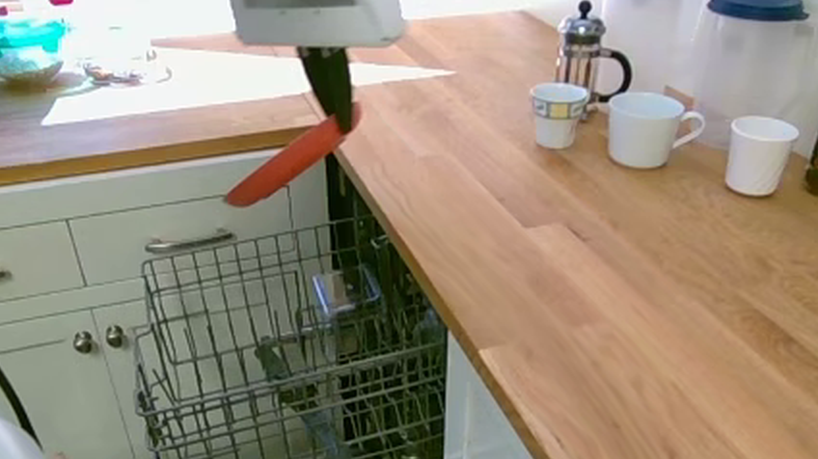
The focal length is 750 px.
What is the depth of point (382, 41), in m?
0.688
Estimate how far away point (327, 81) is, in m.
0.765
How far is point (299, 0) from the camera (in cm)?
71.9
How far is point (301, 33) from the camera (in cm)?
73.7
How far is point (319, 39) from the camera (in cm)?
72.9
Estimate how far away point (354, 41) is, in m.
0.707
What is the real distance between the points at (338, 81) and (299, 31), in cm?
6.1
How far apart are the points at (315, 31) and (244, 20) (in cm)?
9.4
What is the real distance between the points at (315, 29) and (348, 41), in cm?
3.9
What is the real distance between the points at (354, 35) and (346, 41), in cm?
1.3
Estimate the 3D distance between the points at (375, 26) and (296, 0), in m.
0.095
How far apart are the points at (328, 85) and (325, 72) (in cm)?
1.4
